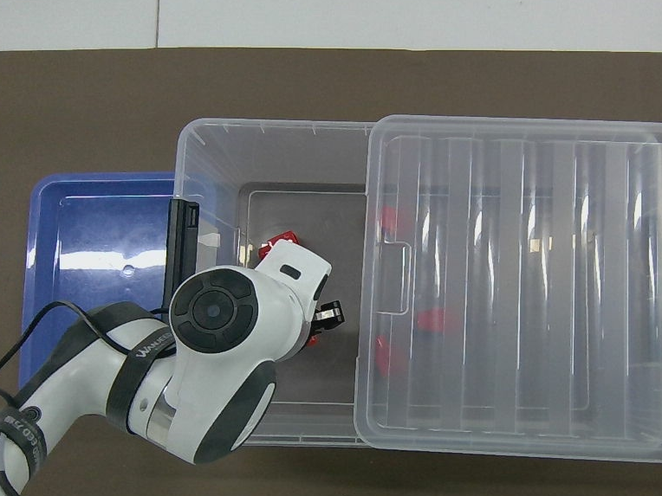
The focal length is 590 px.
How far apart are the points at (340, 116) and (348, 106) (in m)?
0.020
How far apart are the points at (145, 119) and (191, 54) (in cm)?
12.1
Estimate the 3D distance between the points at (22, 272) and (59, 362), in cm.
44.2
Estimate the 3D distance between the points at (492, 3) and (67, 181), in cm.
68.5
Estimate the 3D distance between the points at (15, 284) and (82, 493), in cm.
31.6
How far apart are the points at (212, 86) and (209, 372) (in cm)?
58.8
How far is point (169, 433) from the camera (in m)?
0.476
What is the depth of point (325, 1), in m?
0.912
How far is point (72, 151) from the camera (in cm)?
88.2
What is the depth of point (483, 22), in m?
0.911
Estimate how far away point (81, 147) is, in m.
0.882
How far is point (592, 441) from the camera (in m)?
0.661
